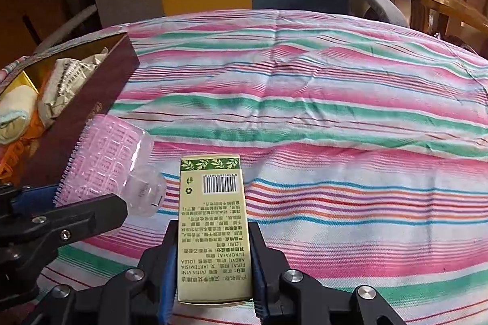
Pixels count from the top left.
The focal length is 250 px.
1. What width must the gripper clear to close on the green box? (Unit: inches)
1.1
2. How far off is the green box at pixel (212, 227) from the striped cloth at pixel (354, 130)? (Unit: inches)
6.8
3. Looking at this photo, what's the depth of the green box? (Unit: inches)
4.0
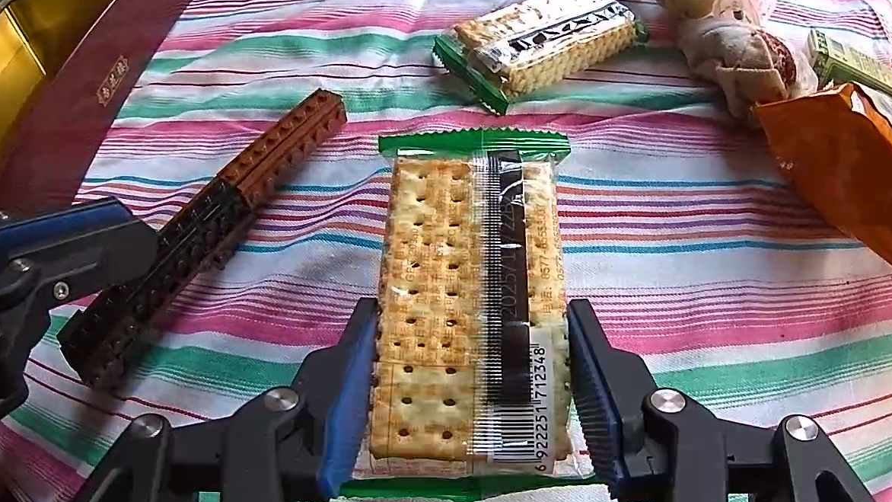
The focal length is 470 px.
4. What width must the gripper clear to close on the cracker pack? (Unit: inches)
1.8
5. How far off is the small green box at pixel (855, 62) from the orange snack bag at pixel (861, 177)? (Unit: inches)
4.1
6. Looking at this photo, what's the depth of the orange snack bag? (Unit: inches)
5.2
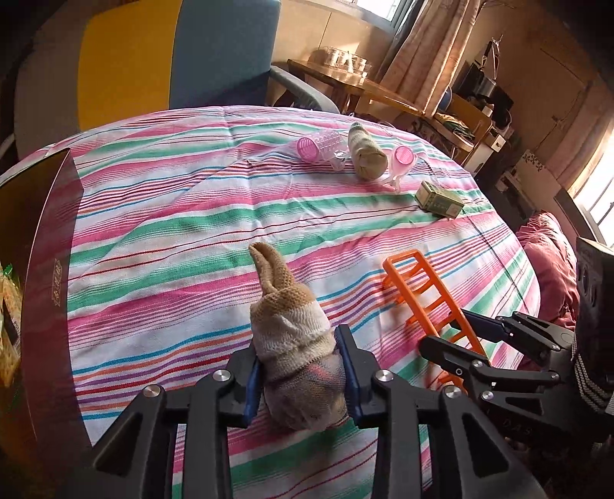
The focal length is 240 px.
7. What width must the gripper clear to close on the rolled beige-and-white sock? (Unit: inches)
1.3
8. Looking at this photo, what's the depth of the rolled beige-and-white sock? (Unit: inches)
3.3
